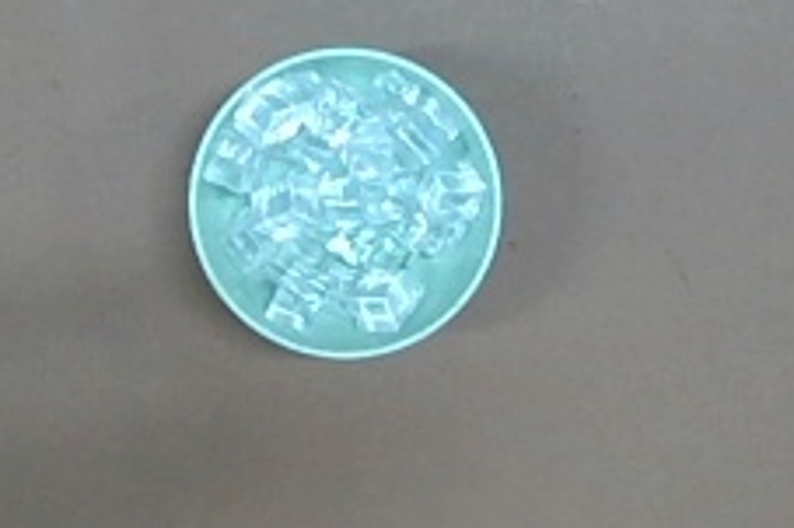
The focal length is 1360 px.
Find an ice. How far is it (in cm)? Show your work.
Pixel: (348, 208)
Opposite edges: (288, 74), (410, 318)
Span in pixels = sqrt((410 - 288)^2 + (318 - 74)^2) = 273 px
True span: about 12.0 cm
Depth = focal length * true span / span in pixels = 1360 * 12.0 / 273 = 59.8 cm
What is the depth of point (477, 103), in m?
0.630
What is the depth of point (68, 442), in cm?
64.4
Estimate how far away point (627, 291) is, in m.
0.635
